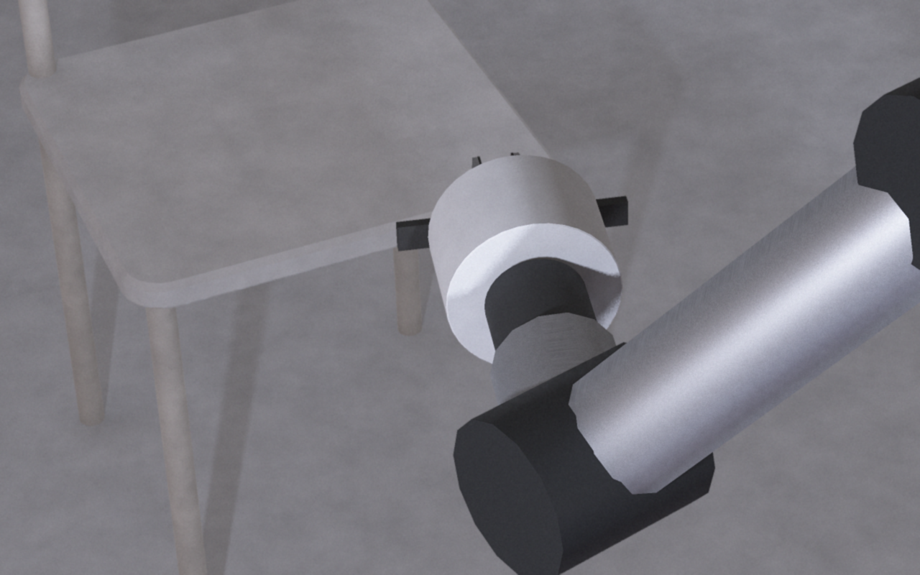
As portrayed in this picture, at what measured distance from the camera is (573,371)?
1301mm

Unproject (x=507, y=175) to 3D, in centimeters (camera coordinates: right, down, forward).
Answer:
(2.3, -5.3, 140.9)

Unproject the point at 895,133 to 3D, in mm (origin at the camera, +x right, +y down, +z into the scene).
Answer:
(167, -59, 1138)

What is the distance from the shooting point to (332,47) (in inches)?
119.05

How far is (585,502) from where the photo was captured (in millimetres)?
1257

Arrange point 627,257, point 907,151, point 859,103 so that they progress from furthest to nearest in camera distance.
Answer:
1. point 859,103
2. point 627,257
3. point 907,151

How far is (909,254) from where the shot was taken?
116.0 centimetres

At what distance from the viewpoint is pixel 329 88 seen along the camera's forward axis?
2964 mm

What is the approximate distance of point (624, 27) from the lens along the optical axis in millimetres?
3887

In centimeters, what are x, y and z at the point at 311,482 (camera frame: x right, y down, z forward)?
(-16.0, 21.0, 318.9)

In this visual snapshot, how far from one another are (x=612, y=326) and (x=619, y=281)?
198.6 cm

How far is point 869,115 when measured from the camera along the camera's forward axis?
114.7cm

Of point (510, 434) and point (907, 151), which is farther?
point (510, 434)

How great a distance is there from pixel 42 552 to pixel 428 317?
557 mm

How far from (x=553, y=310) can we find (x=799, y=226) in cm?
18.8

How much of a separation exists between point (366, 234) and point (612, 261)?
138.7 cm

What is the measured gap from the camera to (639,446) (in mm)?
1251

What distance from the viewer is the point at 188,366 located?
132.08 inches

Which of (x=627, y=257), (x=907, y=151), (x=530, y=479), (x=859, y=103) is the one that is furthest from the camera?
(x=859, y=103)

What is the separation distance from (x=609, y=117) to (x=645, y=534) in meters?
0.777

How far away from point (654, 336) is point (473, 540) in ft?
6.173

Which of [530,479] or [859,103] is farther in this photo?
[859,103]
